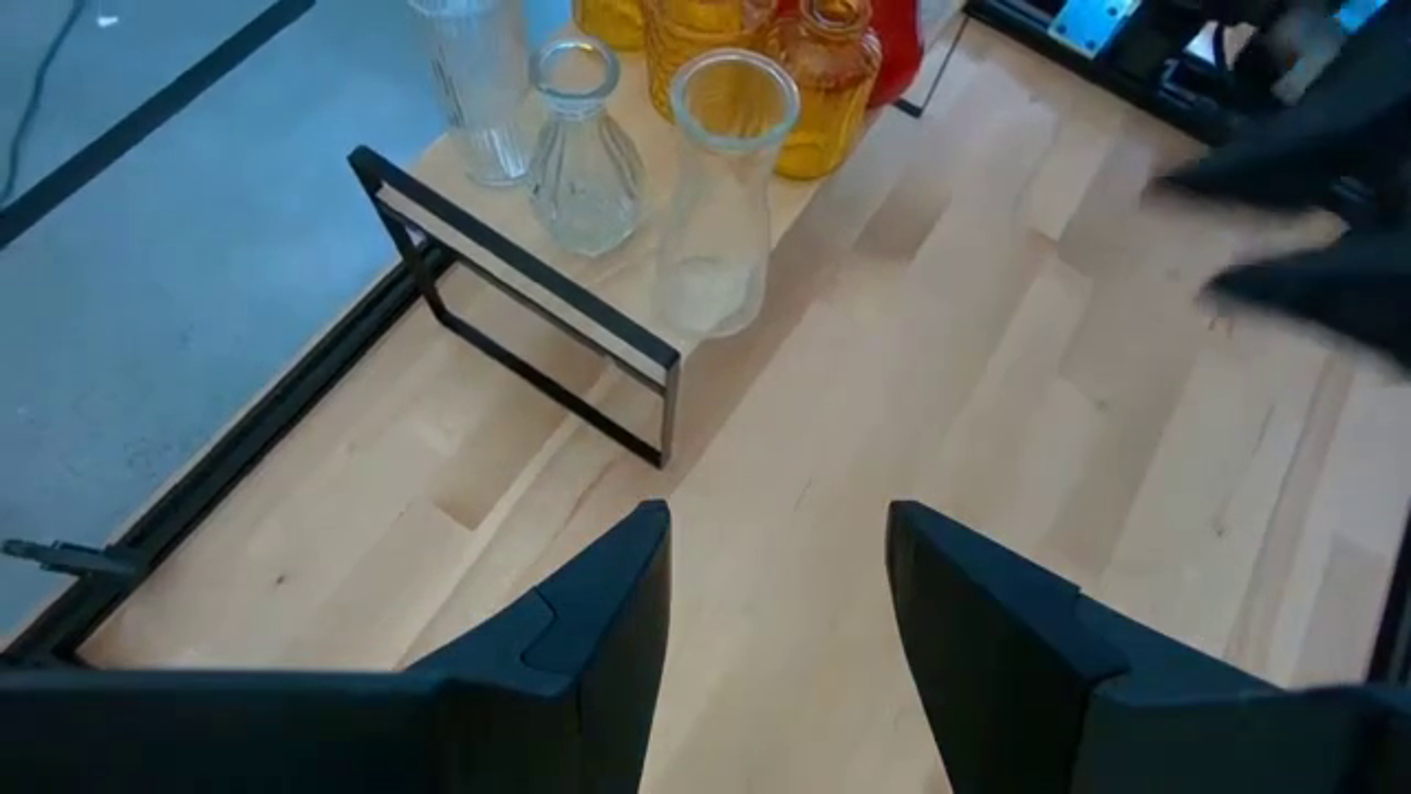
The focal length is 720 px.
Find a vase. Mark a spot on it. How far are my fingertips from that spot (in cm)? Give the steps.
Where the fingertips would meet: at (778, 529), depth: about 11.0 cm
Vase: at (733, 89), depth: about 30.4 cm
Forward = object depth - fingertip depth = 30.4 - 11.0 = 19.4 cm
Right of the fingertips: about -0.1 cm
Down from the fingertips: about -15.4 cm
Straight-line distance = sqrt(forward^2 + right^2 + down^2) = sqrt(19.4^2 + (-0.1)^2 + (-15.4)^2) = 24.8 cm
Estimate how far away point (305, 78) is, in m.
1.595
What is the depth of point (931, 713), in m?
0.090
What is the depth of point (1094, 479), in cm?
52.6
